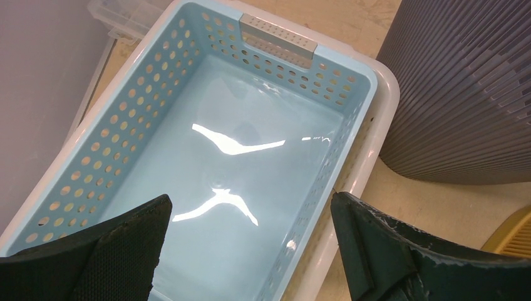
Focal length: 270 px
Query: My fingers vs the white tray at 384,120: how far apart, left to right?
(A) right 11.4 centimeters
(B) left 11.4 centimeters
Result: A
Query: fingertips to the blue basket at 125,125 under 40 centimeters?
(A) No
(B) Yes
Result: B
Query: is the gripper right of the grey bin at 464,88
(A) Yes
(B) No
Result: B
Query: Please estimate how far the grey bin at 464,88 lies ahead of the gripper tips along its pointing axis.
(A) 14.6 centimeters
(B) 6.8 centimeters
(C) 3.2 centimeters
(D) 1.5 centimeters
Result: B
